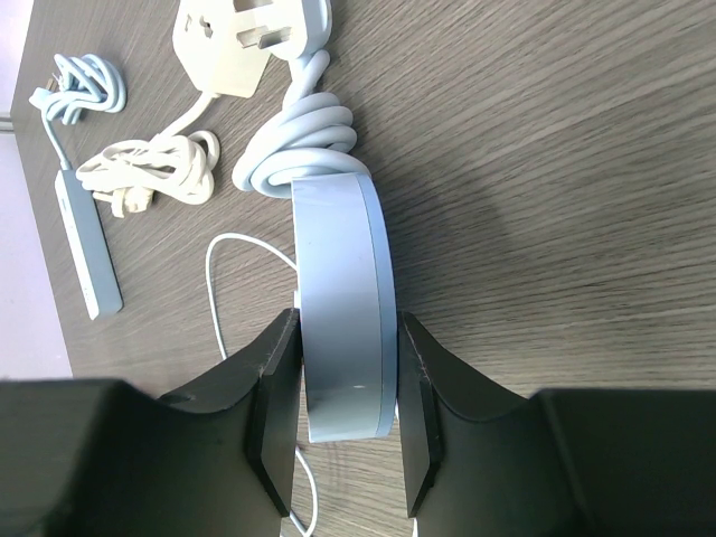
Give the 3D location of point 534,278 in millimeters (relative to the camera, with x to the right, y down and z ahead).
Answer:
(63, 4, 157)

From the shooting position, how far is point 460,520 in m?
0.068

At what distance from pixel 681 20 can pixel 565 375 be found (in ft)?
0.367

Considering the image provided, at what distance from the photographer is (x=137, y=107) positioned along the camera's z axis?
0.379 m

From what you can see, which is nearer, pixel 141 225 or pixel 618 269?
pixel 618 269

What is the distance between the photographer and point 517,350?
16.6 cm

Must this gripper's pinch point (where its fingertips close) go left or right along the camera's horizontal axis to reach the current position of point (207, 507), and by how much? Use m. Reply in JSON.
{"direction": "left", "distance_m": 0.018}

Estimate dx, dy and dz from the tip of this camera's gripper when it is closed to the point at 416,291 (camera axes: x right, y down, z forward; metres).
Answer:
(0.028, -0.008, 0.046)

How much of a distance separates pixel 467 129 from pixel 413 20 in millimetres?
51

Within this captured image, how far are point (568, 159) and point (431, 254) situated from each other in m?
0.065

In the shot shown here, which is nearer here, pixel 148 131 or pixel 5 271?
pixel 148 131

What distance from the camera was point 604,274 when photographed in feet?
0.460

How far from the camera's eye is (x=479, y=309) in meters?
0.174

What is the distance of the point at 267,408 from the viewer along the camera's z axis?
79mm

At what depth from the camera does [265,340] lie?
0.108 metres

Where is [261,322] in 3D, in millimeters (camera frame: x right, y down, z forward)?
(-65, 36, 291)

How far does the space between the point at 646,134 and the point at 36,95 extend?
59.7cm

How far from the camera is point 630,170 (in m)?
0.131

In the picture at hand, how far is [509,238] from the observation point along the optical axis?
16.1cm

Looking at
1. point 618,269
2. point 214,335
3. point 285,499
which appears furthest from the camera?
point 214,335

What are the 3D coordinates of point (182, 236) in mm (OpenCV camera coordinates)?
(-143, -25, 354)

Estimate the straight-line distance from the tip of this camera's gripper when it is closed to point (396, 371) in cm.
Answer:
2.9

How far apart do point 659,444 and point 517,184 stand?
136 mm

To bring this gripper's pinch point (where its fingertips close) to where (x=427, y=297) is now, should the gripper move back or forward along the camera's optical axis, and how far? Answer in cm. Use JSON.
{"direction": "forward", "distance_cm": 4.2}

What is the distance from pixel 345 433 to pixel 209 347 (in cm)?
24.6

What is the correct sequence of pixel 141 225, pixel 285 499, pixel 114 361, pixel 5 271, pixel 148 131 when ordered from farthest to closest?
pixel 5 271 → pixel 114 361 → pixel 141 225 → pixel 148 131 → pixel 285 499

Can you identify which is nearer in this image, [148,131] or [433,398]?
[433,398]
